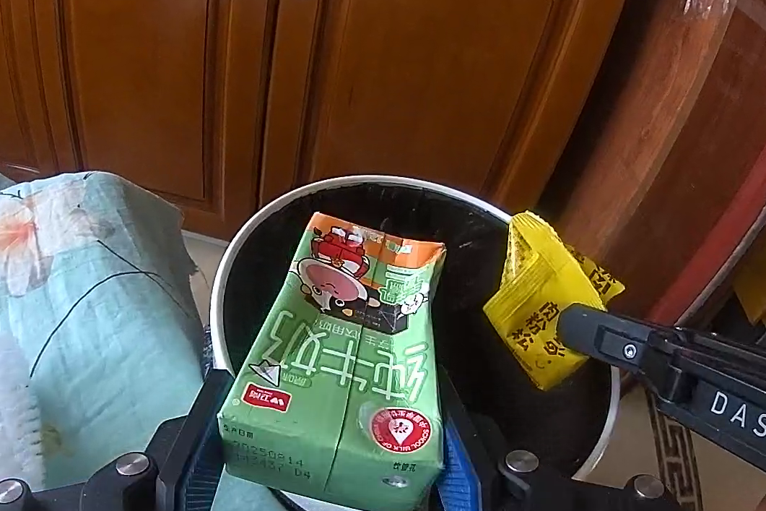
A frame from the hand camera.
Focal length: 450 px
Input: If I flick the teal floral cloth at (x=77, y=263) sideways toward whichever left-or-right border of the image is farthest, does it go left or right?
1. right
2. left
Output: 1. right
Input: Hit the teal floral cloth at (x=77, y=263) from its right side, as seen in the image: would it move toward the picture's middle?
1. yes
2. no
Output: 2. no
